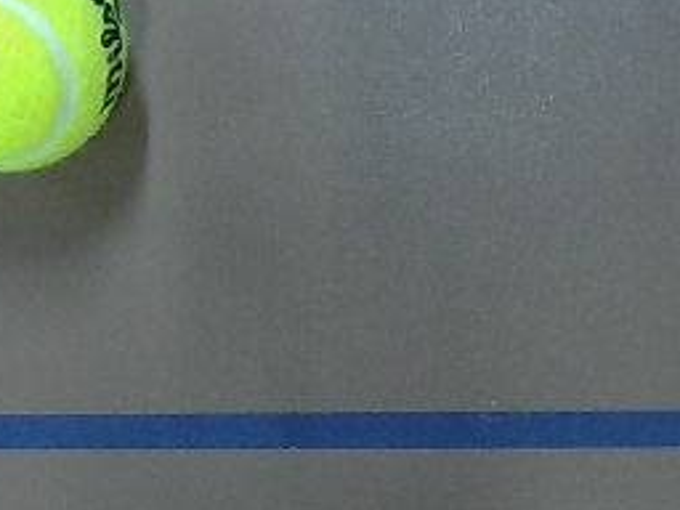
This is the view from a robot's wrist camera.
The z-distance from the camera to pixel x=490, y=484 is 33.0 cm.
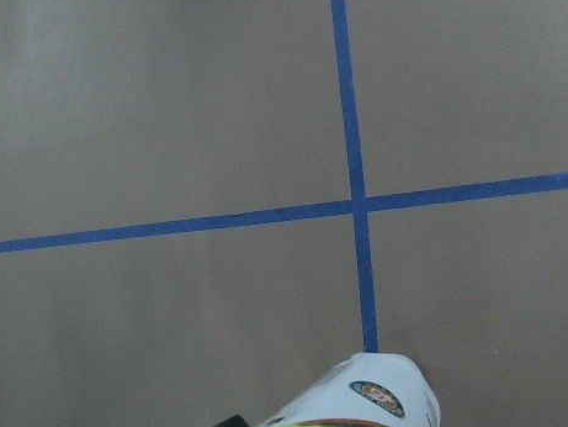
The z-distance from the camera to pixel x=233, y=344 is 42.4 cm.
